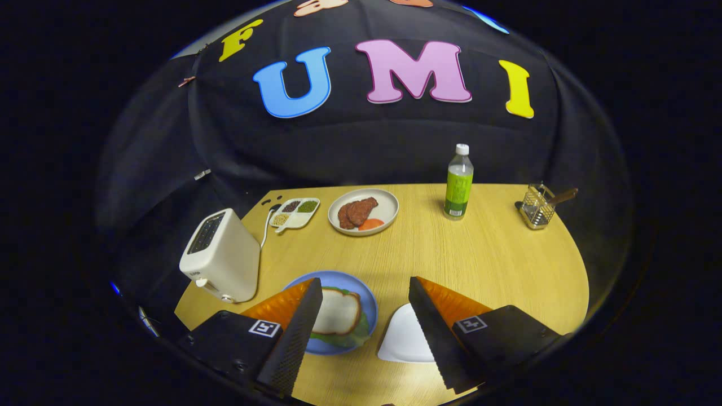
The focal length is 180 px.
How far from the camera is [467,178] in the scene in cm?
35.0

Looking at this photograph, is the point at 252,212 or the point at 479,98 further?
the point at 252,212

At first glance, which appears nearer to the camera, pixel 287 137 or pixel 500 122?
pixel 500 122

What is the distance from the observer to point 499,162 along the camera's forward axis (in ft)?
1.77

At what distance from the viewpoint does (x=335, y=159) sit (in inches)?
26.29

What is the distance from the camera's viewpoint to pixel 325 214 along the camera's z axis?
0.56m

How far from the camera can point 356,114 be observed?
0.54 meters

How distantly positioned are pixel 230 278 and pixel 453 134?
2.479ft

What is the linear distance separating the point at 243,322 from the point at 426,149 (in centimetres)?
65.7

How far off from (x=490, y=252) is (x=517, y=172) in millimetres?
485

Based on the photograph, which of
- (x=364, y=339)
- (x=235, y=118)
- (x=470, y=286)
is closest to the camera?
(x=364, y=339)

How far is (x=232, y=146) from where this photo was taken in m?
0.70

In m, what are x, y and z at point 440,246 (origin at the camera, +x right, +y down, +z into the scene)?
(0.164, 0.092, 0.380)

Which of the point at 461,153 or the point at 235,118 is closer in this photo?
the point at 461,153

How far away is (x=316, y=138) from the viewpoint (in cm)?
62.1

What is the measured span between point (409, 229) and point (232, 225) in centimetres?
42.6

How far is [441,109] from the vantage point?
47.3cm

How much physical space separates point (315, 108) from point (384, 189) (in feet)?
1.35

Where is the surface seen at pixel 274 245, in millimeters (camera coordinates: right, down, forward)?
(-259, 114, 469)

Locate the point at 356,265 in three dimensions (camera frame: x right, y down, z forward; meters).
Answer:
(-0.021, 0.135, 0.380)

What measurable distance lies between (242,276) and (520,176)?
3.194ft

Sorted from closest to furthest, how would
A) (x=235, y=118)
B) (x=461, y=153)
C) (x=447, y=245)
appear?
(x=461, y=153)
(x=447, y=245)
(x=235, y=118)

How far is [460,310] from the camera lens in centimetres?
8.3
